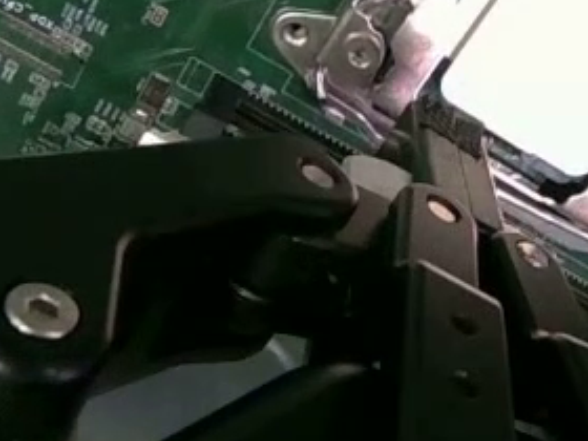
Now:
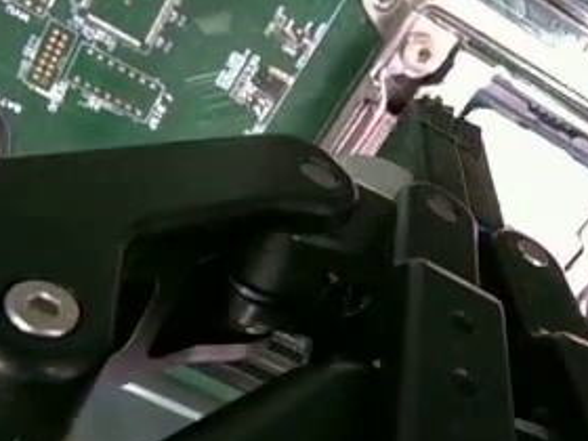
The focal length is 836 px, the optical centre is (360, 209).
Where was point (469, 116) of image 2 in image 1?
out of view
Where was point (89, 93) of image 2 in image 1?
out of view
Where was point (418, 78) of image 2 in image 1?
out of view
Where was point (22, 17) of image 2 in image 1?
out of view
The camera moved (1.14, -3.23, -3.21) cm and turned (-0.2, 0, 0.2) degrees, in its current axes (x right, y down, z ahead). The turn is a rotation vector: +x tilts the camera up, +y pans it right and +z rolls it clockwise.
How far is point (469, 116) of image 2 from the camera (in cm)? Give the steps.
Match in image 1: out of view, so can't triangulate
Depth ≈ 18.1 cm
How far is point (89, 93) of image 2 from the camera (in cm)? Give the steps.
Match in image 1: out of view, so can't triangulate
Depth ≈ 18.8 cm
